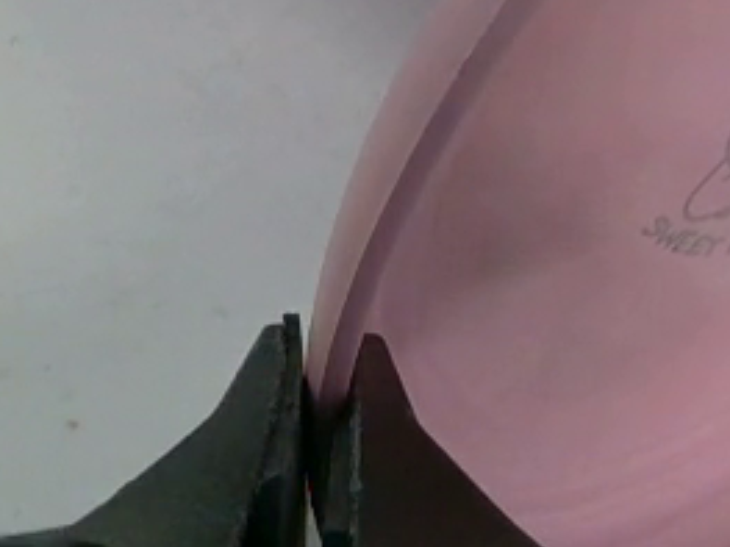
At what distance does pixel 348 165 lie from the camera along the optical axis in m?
0.318

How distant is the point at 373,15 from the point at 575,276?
0.499 feet

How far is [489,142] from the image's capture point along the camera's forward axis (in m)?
0.130

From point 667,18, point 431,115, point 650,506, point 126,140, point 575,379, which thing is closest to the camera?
point 431,115

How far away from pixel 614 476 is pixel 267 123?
0.144m

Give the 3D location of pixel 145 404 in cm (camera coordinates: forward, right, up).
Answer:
(34.1, -6.8, -4.0)

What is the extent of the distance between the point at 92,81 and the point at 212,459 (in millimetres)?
201

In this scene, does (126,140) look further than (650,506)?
Yes

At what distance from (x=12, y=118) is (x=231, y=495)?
211 millimetres

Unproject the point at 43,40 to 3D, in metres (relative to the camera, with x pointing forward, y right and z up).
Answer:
(0.269, -0.080, 0.058)

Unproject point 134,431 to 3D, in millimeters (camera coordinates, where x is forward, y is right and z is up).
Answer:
(345, -72, -49)

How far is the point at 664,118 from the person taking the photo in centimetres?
14.9

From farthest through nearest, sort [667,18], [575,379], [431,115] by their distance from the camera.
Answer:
[575,379] > [667,18] > [431,115]

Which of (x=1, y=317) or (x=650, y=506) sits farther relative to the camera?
(x=1, y=317)

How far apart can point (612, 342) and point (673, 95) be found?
0.052 metres

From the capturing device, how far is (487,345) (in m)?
0.163

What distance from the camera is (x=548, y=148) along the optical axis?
0.139m

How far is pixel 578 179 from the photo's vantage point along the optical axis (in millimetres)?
148

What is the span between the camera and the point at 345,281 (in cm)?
11.7

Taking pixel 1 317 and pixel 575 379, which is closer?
pixel 575 379

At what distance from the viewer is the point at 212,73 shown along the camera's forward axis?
0.289 m

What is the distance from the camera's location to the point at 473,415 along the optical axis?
17.4 cm

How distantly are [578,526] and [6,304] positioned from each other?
0.175 m
